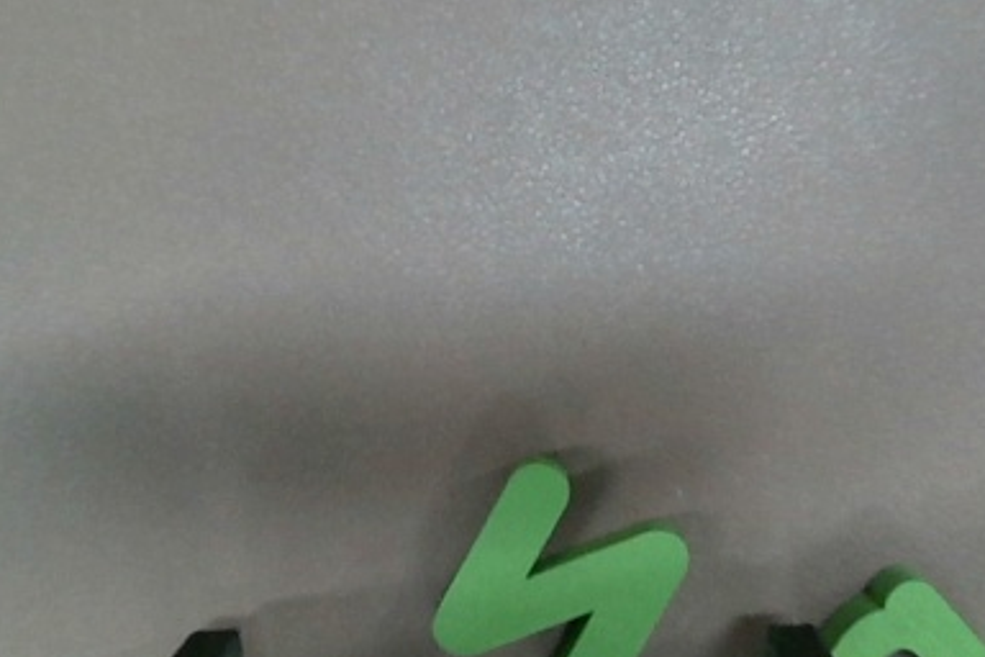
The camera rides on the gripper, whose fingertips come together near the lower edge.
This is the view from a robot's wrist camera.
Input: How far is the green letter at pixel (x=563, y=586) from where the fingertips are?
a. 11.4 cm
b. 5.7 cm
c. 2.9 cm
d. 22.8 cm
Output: c.
